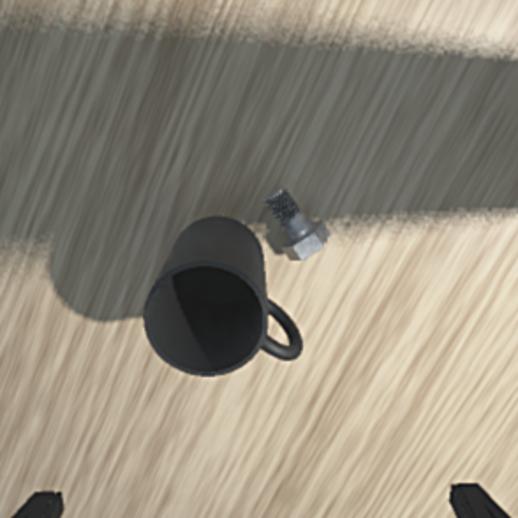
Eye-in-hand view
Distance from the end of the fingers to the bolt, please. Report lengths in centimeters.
Close to 28.1 centimeters.
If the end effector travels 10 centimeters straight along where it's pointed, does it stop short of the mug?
Yes.
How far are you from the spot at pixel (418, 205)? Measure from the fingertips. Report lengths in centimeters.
My estimate: 32.8 centimeters.
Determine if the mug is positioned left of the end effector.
Yes.
